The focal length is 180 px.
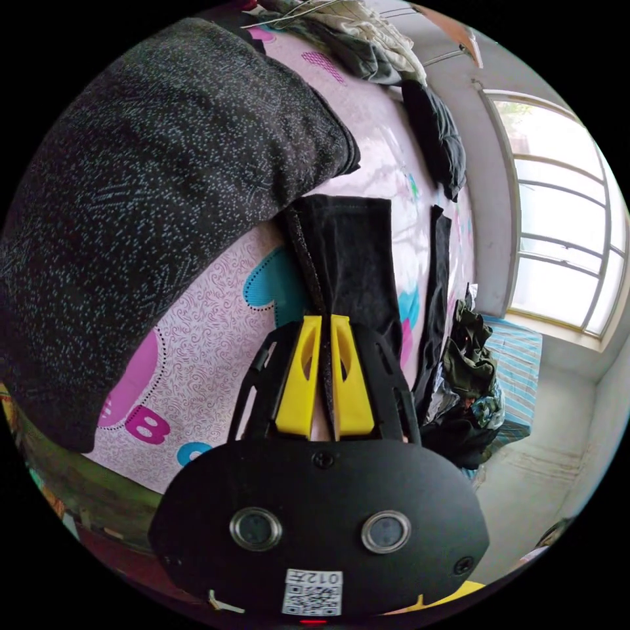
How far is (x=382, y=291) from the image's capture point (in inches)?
11.80

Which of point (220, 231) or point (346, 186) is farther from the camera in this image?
point (346, 186)

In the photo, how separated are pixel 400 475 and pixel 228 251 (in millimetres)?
187

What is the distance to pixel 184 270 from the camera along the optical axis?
0.087 meters

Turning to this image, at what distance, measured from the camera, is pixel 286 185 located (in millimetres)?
119

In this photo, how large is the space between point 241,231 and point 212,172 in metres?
0.047

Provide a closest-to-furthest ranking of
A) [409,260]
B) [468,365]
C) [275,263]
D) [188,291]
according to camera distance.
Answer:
[188,291]
[275,263]
[409,260]
[468,365]

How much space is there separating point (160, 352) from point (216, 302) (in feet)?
0.225

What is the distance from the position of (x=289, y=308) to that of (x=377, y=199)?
0.209 m

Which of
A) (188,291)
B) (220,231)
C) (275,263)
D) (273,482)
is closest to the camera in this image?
(273,482)

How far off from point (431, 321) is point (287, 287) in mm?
535

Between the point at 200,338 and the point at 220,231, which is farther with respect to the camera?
the point at 200,338

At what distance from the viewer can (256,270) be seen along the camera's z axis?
0.558 ft

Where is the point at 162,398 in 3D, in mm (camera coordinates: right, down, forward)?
(-145, 71, 126)

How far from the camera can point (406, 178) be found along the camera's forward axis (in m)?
0.329

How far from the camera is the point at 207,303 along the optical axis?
14.6cm

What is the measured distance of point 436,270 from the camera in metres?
0.491

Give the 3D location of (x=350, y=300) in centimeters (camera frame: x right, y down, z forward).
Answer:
(4.6, -3.1, 25.8)

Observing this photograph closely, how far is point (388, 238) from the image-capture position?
26.4cm

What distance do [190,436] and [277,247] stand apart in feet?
0.735

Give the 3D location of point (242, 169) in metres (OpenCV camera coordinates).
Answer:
(-0.047, -0.095, 0.087)

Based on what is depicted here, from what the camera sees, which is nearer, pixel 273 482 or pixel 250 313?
pixel 273 482

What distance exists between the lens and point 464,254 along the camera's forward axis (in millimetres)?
956
